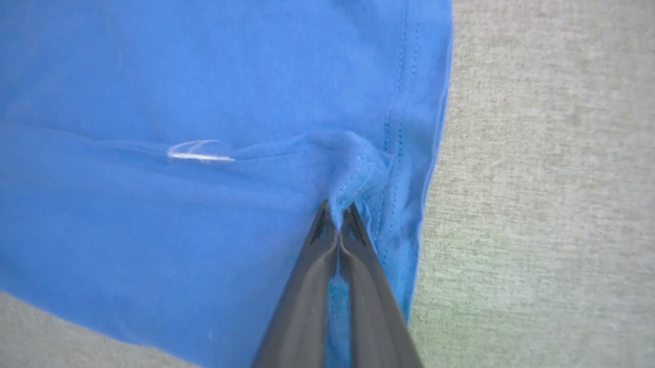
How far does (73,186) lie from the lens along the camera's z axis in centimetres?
10.7

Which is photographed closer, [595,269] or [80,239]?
[595,269]

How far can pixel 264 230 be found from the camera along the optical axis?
0.328 feet

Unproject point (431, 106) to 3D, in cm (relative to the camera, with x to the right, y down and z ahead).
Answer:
(3.7, -2.7, 9.0)

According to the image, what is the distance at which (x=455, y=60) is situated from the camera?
9.3 centimetres

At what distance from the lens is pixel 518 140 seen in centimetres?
8.9

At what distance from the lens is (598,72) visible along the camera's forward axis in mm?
87

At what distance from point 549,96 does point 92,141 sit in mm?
184

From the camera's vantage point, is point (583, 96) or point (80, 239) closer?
point (583, 96)

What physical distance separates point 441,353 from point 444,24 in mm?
124

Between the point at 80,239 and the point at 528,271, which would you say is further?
the point at 80,239

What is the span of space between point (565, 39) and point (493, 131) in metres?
0.044

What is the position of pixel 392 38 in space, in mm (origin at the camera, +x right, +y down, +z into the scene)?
(24, -54, 93)

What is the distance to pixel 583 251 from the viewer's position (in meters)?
0.087

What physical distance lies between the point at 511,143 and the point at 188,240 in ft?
0.430

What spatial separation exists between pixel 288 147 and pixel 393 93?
44mm

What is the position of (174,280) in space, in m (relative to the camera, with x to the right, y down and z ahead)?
(-0.065, 0.042, 0.106)

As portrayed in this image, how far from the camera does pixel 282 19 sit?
10.0 cm

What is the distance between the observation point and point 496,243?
91 mm

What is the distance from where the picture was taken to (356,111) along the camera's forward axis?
95 mm

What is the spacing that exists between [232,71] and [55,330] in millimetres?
162
